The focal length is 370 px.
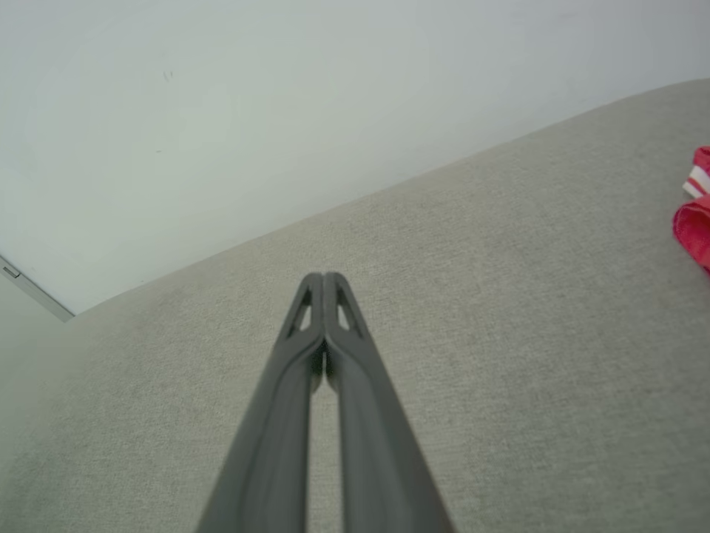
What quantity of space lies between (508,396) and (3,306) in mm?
1077

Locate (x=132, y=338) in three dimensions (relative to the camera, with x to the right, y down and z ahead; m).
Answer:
(-0.283, 0.092, 0.437)

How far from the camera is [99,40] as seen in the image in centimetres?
51.7

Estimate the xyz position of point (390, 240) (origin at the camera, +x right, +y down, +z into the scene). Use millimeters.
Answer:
(35, -27, 366)

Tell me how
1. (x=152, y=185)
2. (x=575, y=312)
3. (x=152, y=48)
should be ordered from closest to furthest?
(x=575, y=312)
(x=152, y=48)
(x=152, y=185)

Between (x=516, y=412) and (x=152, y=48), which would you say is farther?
(x=152, y=48)

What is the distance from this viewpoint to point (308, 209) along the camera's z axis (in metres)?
0.685

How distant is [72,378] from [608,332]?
557 mm

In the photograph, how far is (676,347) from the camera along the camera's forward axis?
0.651 feet

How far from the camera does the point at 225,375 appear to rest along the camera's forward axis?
310 mm

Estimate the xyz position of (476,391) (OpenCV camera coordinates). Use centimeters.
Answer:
(7.0, 7.3, 21.9)

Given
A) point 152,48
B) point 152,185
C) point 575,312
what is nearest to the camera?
point 575,312

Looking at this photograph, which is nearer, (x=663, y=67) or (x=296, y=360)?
(x=296, y=360)

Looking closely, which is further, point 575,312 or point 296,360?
point 575,312

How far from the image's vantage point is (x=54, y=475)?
306mm

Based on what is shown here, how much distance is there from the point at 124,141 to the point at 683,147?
0.762 metres

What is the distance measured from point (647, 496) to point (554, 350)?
0.078 metres

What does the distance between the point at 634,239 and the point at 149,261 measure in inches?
32.98

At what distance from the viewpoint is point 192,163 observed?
0.636 meters

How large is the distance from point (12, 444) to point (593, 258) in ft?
1.981

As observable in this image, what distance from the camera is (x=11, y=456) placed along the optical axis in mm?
355

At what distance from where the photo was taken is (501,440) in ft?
0.647

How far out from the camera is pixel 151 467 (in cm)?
26.9
